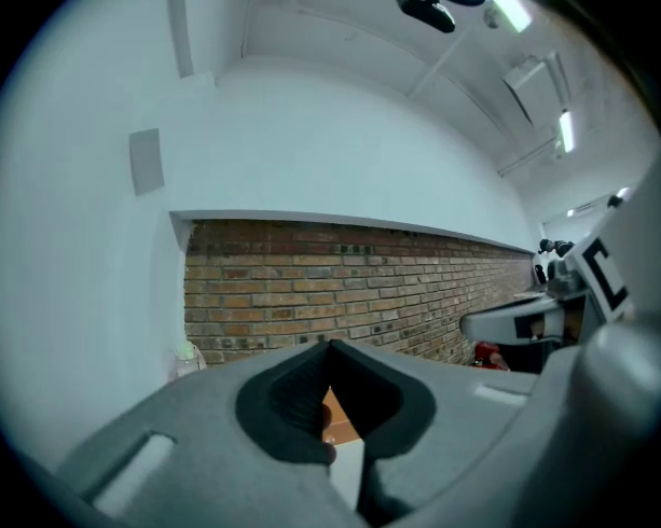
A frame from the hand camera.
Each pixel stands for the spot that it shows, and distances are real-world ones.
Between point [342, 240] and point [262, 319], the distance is 52cm.
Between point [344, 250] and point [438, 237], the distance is 78cm.
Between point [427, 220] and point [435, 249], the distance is 30cm.
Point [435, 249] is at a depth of 102cm.
